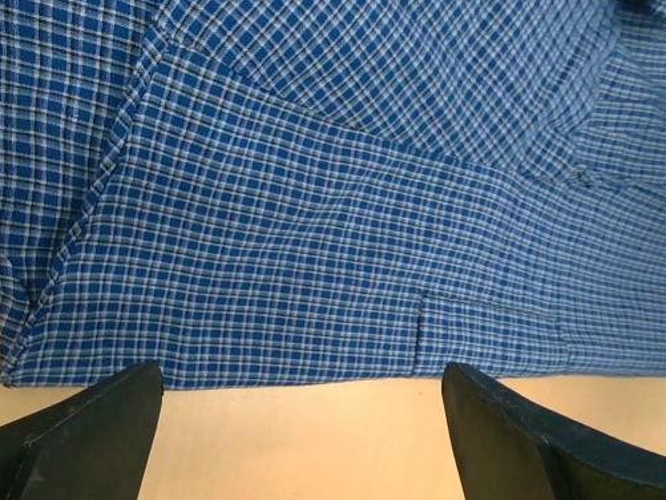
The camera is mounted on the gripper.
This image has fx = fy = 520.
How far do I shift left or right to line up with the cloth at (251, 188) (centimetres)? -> 2 centimetres left or so.
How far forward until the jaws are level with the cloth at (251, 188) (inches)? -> Something like 4 inches.
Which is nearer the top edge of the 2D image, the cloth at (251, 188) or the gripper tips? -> The cloth at (251, 188) is closer to the top edge than the gripper tips.
